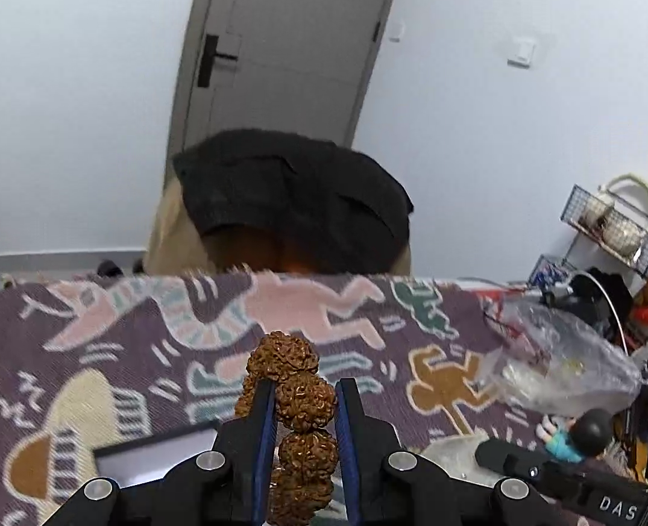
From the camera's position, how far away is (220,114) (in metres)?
1.49

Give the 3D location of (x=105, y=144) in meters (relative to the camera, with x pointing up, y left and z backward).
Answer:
(0.522, 0.911, -1.323)

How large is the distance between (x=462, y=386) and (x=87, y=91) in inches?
63.03

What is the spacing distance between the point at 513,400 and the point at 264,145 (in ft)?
1.96

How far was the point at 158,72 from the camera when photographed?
1.27 meters

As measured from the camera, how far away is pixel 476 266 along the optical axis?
45.91 inches

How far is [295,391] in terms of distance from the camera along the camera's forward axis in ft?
0.39

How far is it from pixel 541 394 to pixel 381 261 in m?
0.40

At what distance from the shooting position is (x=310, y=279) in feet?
1.68

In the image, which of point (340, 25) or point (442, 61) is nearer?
point (442, 61)

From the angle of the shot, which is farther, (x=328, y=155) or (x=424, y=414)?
(x=328, y=155)

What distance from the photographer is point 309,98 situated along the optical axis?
1622mm

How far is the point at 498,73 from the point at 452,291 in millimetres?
866

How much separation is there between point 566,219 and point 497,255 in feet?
1.19

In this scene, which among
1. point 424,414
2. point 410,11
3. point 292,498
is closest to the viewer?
point 292,498

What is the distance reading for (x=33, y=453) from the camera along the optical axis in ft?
0.71

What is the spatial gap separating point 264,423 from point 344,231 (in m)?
0.62

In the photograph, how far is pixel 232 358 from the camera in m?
0.40

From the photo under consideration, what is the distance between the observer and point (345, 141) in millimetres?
1826

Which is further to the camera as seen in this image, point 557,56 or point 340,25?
point 340,25

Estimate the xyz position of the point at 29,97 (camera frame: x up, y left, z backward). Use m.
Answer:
(0.713, 1.169, -1.042)

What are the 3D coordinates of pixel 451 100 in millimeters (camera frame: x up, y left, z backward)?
(607, -477, -1233)

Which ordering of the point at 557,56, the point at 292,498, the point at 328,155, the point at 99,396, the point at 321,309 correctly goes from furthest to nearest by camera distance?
the point at 557,56
the point at 328,155
the point at 321,309
the point at 99,396
the point at 292,498
